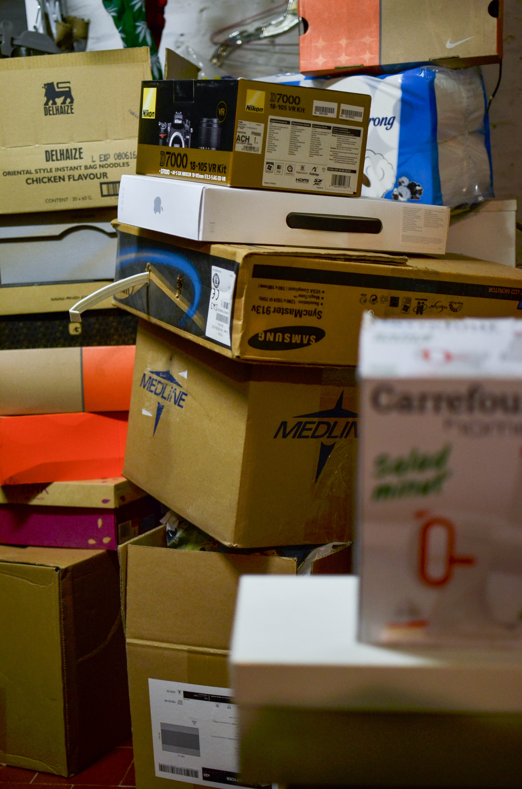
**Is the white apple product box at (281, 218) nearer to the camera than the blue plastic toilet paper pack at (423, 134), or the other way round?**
The white apple product box is closest.

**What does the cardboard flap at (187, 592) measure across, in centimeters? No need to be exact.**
It measures about 24 cm.

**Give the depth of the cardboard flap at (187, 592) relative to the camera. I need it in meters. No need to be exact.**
1.34 m from the camera.

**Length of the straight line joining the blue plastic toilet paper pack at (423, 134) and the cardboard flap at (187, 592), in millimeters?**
Roughly 786 mm in a straight line.

